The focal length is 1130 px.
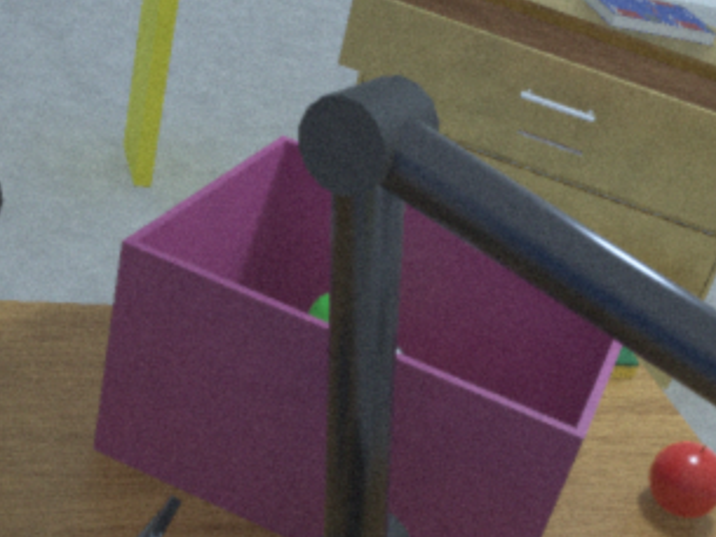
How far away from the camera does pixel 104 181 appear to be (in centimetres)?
288.3

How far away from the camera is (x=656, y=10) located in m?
2.311

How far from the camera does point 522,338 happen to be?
1157 millimetres

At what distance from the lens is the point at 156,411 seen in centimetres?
98.8

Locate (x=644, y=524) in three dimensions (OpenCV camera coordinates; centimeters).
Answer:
(29.2, 26.0, 111.7)

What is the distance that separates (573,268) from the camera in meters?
0.637

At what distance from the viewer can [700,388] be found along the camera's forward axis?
2.025ft

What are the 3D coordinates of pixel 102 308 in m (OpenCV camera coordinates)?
(-0.271, 0.044, 1.230)

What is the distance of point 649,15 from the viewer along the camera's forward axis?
7.420 ft

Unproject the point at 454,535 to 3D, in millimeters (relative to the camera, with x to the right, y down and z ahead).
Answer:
(80, 222, 919)

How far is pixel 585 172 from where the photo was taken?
231.7cm

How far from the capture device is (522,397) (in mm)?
1184
